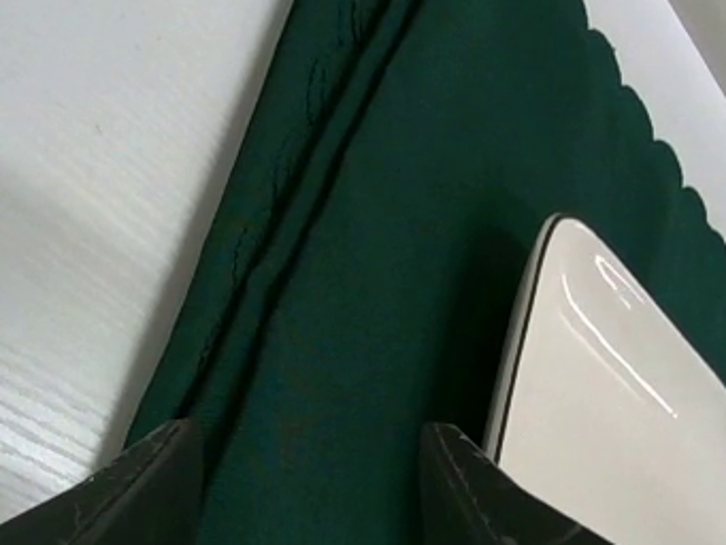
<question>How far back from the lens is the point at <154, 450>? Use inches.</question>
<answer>The point at <154, 450> sits about 4.9in away.</answer>
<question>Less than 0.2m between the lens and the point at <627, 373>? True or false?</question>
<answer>False</answer>
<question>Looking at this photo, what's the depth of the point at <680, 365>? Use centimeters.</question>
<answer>The point at <680, 365> sits about 36.5cm away.</answer>
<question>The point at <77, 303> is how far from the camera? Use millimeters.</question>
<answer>199mm, roughly.</answer>
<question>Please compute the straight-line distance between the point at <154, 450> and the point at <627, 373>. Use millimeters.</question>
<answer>They're about 261mm apart.</answer>
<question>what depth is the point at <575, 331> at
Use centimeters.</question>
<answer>The depth is 31.9cm.</answer>
